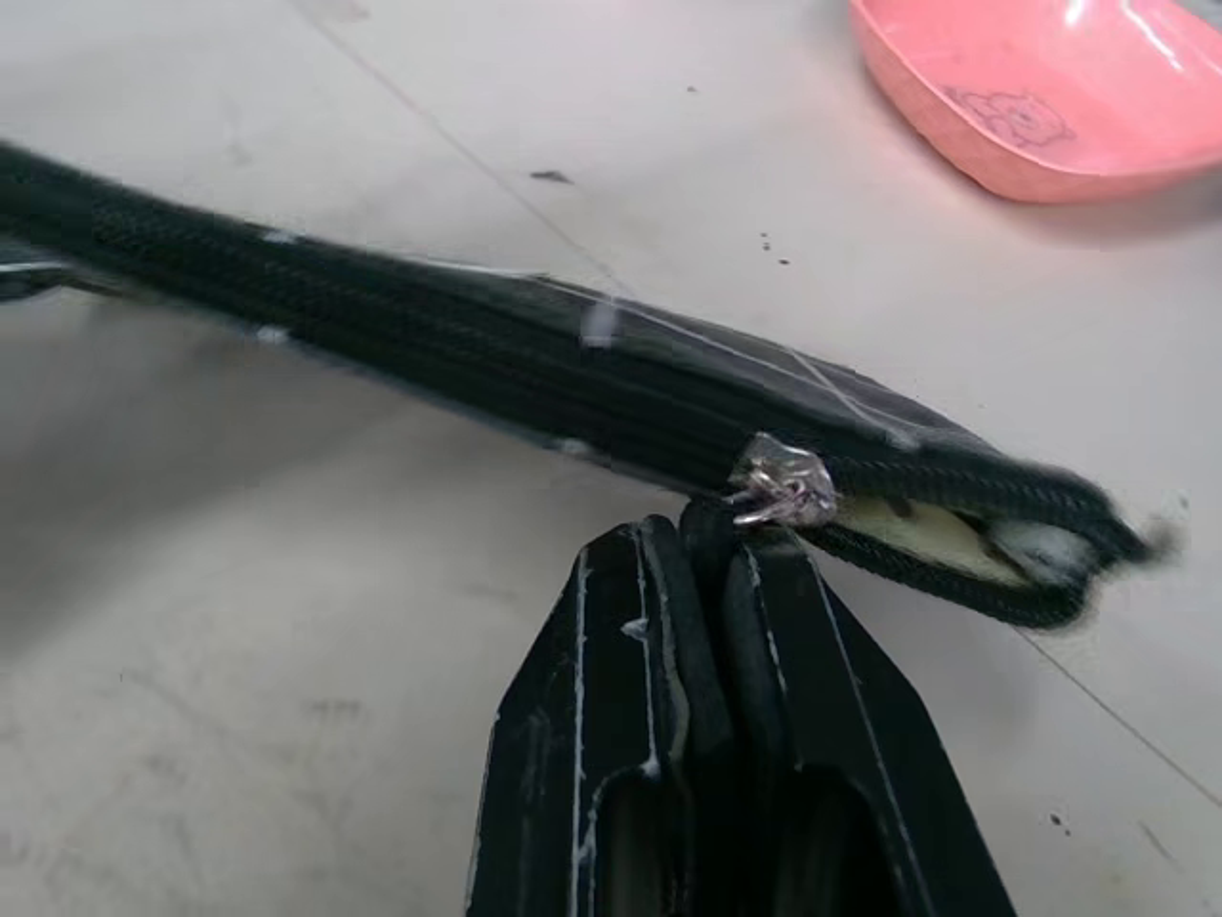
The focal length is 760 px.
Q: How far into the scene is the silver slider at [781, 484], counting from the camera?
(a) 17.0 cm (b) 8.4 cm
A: b
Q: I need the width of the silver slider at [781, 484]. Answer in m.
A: 0.011 m
